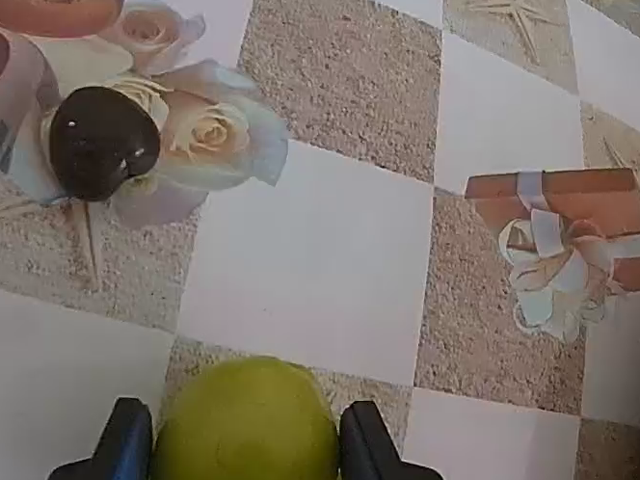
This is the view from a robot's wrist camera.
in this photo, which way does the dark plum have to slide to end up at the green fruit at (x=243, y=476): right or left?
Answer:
right
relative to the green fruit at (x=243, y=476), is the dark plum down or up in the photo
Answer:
up
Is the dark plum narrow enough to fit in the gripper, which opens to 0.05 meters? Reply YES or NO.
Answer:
YES
